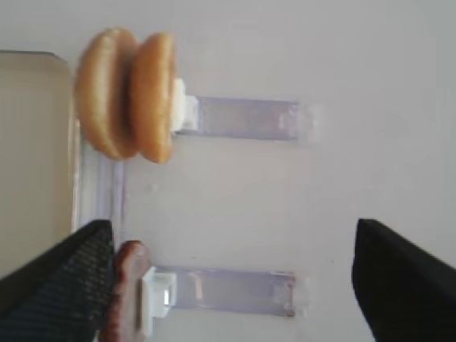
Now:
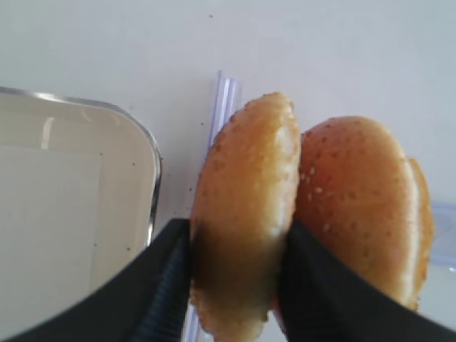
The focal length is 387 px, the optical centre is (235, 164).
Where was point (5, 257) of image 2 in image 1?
[5, 151]
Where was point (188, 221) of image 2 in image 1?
on the gripper
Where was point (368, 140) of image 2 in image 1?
[157, 38]
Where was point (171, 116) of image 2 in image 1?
hidden
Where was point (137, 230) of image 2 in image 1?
[79, 132]
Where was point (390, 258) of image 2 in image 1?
[155, 81]
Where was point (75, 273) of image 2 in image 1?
[45, 159]
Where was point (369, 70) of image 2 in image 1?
[208, 25]
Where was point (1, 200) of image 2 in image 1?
[2, 119]
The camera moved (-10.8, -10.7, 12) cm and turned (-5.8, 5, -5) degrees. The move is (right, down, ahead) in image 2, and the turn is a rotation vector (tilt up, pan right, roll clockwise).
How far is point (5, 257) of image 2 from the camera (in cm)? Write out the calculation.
In image 1: (5, 151)
Lens distortion: small
Corrected for the turn = (5, 151) rotated by (5.8, -5, 5) degrees = (-42, 87)
Parallax in y = 87 - 257 = -170 px
Pixels from centre = 87 - 164 = -77 px
Depth = (focal length · move down - pixels from centre · move ahead) / parallax = (387 · (-10.7) - (-77) · 12) / (-170) = (-4140.9 - (-924)) / (-170) = -3216.9 / (-170) = 18.9 cm
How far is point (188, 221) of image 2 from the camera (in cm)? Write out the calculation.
In image 1: it moves with the camera, so can't triangulate
Depth by eye ≈ 11.8 cm
